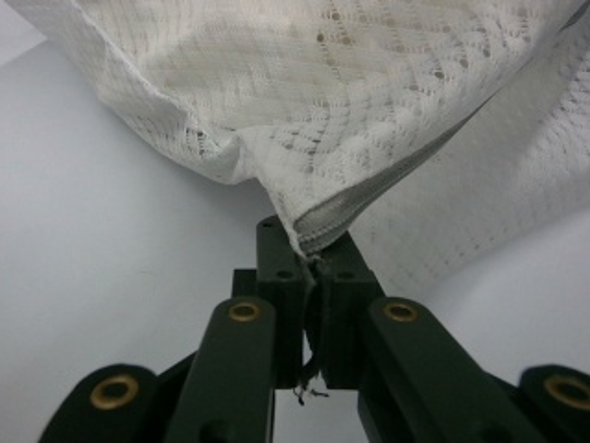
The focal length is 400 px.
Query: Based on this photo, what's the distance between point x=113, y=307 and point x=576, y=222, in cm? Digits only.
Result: 19.6
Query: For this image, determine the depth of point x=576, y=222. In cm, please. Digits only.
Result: 17.9
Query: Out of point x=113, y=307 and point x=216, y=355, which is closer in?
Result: point x=216, y=355
